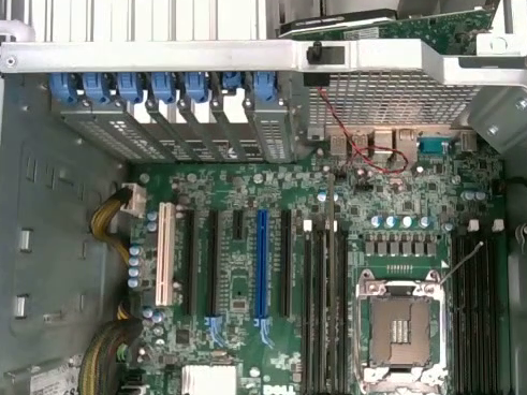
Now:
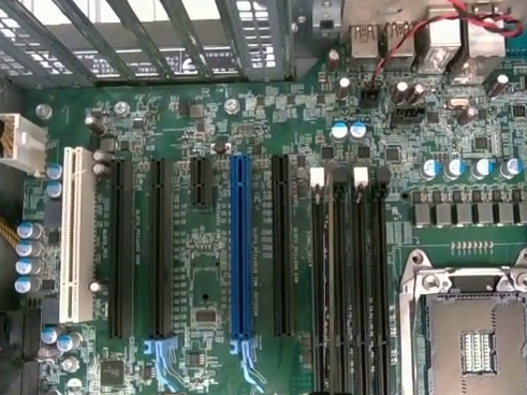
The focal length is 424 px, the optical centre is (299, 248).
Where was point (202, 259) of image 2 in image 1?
[238, 270]
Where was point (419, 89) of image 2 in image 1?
[370, 174]
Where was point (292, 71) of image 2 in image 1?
[295, 158]
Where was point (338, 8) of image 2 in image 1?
[322, 129]
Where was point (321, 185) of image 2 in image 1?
[309, 230]
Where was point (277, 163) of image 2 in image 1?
[284, 215]
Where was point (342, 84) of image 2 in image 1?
[325, 169]
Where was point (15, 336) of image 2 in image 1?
[132, 311]
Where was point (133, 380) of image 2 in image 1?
[195, 341]
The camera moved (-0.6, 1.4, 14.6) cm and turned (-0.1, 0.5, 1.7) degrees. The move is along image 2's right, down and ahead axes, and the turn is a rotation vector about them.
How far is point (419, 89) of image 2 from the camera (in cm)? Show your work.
Same point in image 1: (370, 174)
Lens distortion: small
Without the rotation = (370, 174) rotated by (0.1, -0.5, -1.7) degrees = (364, 171)
Parallax in y = 171 - 89 = 82 px
Pixels from centre = 171 - 248 = -77 px
Depth = (focal length · move down - pixels from centre · move ahead) / parallax = (424 · 1.4 - (-77) · 14.6) / 82 = (593.6 - (-1124.2)) / 82 = 1717.8 / 82 = 20.9 cm
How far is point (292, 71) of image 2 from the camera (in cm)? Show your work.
Same point in image 1: (295, 158)
Lens distortion: small
Without the rotation = (295, 158) rotated by (0.1, -0.5, -1.7) degrees = (289, 157)
Parallax in y = 157 - 71 = 86 px
Pixels from centre = 157 - 248 = -91 px
Depth = (focal length · move down - pixels from centre · move ahead) / parallax = (424 · 1.4 - (-91) · 14.6) / 86 = (593.6 - (-1328.6)) / 86 = 1922.2 / 86 = 22.4 cm
